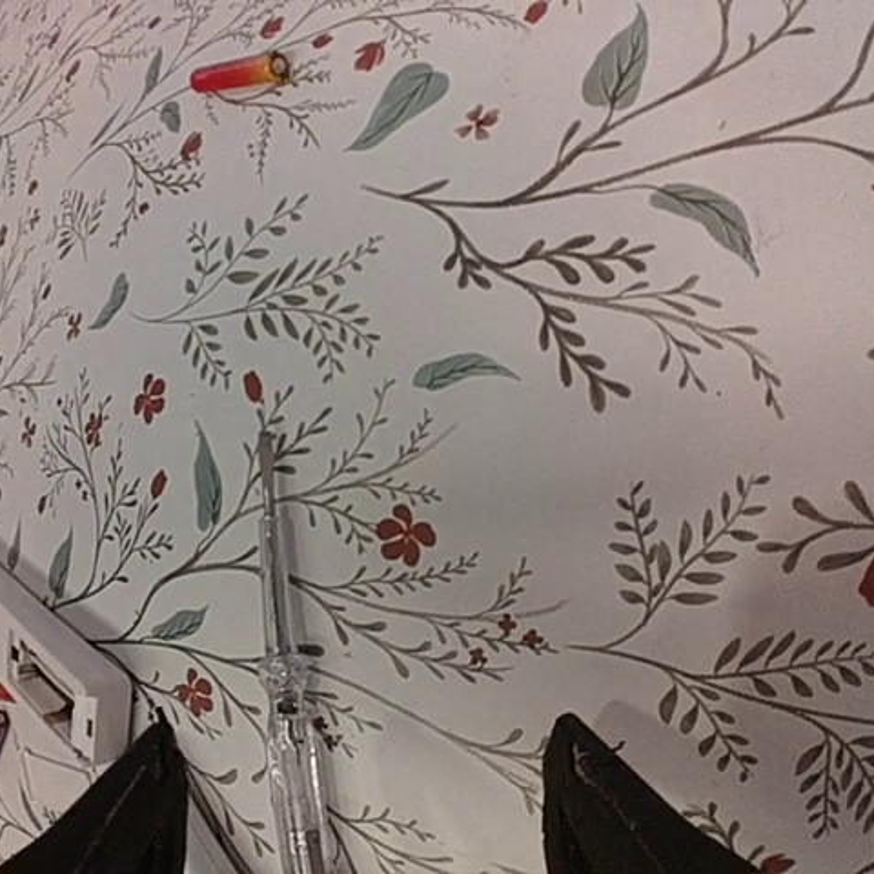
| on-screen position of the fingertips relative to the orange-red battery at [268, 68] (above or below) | below |
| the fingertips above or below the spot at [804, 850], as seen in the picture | above |
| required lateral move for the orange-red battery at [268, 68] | left |
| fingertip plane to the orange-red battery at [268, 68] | 146 millimeters |
